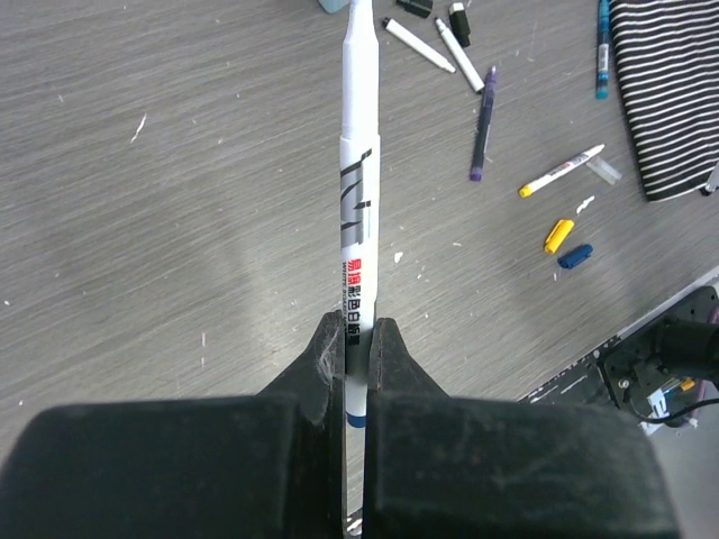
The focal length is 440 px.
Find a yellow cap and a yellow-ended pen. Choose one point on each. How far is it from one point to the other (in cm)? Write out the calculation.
Yellow cap: pixel (565, 225), depth ≈ 46.4 cm
Yellow-ended pen: pixel (585, 156), depth ≈ 47.8 cm
Difference in the image plane ≈ 8.2 cm
Depth difference = 47.8 - 46.4 = 1.4 cm
Total distance = √(difference in the image plane² + depth difference²) = √(8.2² + 1.4²) = 8.3 cm
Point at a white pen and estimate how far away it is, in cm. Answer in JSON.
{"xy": [393, 27], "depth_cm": 40.5}
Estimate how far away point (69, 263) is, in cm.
32.5
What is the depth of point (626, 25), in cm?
48.8
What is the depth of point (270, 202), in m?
0.374
